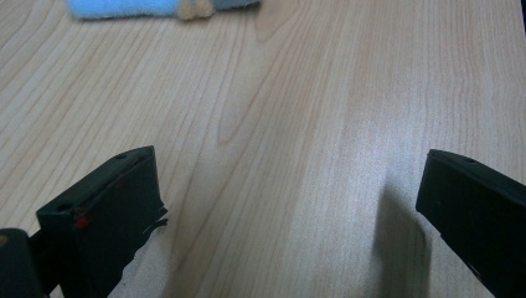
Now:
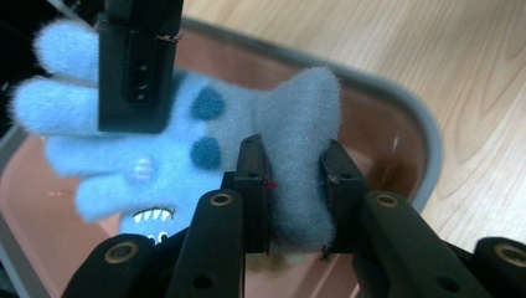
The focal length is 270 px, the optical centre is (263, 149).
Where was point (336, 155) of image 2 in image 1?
on the gripper
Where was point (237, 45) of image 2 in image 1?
out of view
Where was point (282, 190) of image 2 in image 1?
moved
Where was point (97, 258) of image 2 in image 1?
on the gripper
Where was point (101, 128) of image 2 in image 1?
moved
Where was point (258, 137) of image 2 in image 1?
moved
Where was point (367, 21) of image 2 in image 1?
[16, 71]
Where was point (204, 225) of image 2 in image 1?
on the gripper
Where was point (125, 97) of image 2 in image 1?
moved
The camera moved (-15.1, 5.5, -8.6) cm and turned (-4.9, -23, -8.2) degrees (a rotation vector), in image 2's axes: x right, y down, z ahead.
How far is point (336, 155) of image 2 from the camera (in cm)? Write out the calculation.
Match in image 1: it moves with the camera, so can't triangulate
Depth by eye ≈ 8.6 cm
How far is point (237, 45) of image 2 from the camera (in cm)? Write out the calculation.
Match in image 1: out of view, so can't triangulate
Depth by eye ≈ 17.0 cm
